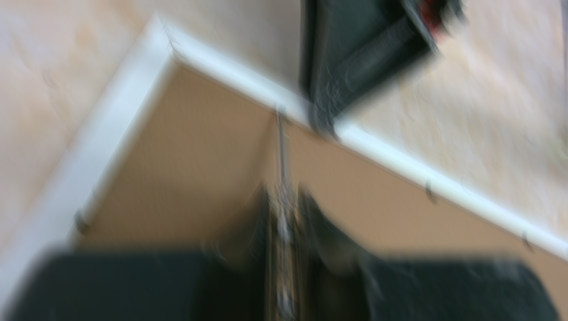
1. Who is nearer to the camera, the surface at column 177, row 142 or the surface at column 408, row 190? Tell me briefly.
The surface at column 177, row 142 is nearer.
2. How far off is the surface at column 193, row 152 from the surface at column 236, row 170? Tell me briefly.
I get 1.0 inches.
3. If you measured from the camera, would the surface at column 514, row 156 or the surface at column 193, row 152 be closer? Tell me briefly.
The surface at column 193, row 152 is the nearer one.
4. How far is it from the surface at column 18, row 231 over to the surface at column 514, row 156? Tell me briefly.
approx 16.7 inches
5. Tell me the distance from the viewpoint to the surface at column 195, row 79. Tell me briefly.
6.5 inches or so.
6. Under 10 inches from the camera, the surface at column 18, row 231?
Yes
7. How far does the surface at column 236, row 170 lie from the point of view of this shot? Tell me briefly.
6.5 inches from the camera.
